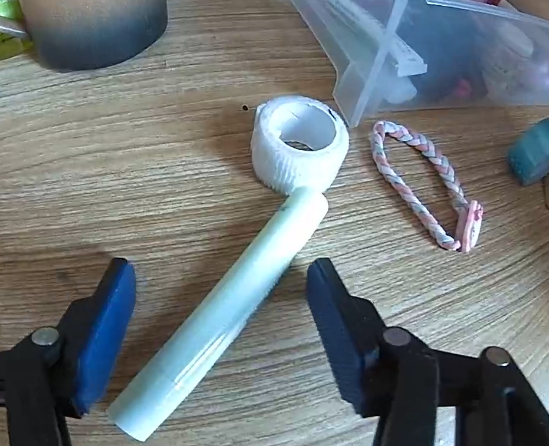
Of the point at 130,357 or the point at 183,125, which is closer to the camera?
the point at 130,357

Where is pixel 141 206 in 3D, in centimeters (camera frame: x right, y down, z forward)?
(-5.3, -0.6, 13.7)

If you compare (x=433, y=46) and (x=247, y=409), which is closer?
(x=247, y=409)

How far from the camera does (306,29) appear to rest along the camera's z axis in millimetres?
216

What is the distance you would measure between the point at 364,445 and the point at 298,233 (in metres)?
0.081

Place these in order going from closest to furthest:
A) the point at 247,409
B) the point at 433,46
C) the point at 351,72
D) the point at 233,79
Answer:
the point at 247,409, the point at 433,46, the point at 351,72, the point at 233,79

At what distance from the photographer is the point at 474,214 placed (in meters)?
0.141

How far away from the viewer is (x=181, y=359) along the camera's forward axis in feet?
0.325

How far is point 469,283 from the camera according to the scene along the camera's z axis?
0.142 m

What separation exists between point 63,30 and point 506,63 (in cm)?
24.6

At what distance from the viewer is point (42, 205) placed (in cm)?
12.9

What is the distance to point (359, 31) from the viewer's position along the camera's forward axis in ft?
0.470

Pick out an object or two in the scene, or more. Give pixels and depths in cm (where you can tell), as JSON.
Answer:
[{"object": "braided bracelet", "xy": [423, 177]}, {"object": "white tape roll", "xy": [299, 142]}, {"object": "pale green tube", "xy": [252, 266], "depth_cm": 11.8}]

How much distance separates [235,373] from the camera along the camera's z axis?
0.114 metres

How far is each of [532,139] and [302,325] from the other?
0.150 meters

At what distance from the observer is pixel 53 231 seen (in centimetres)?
12.5

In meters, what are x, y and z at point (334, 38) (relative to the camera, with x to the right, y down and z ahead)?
(0.033, -0.093, 0.166)

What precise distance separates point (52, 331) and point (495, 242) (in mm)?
181
